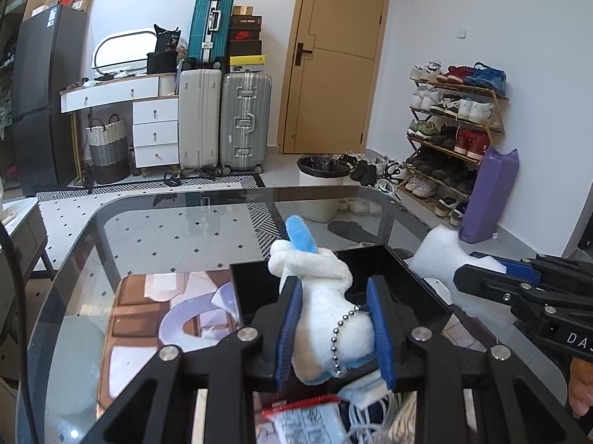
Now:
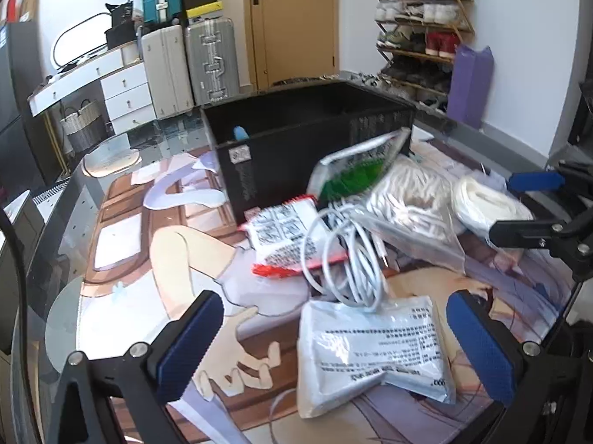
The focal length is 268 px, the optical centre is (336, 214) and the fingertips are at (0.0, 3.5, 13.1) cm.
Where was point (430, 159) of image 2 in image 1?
[449, 335]
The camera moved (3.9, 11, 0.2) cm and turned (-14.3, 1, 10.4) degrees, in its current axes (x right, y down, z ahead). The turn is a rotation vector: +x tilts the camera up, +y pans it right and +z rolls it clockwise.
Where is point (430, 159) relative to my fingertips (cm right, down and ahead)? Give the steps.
Same point in image 1: (449, 335)
Lens distortion: too large to triangulate
Depth by eye ≈ 29.7 cm
Right of the camera ≈ 11.1 cm
Down from the camera ≈ -6.5 cm
From the fingertips = (right, down, depth) - fingertips = (11.1, -6.5, 29.7) - (0.0, 3.5, 13.1) = (11.1, -10.0, 16.6) cm
Would closing now pinch that exact spot? no
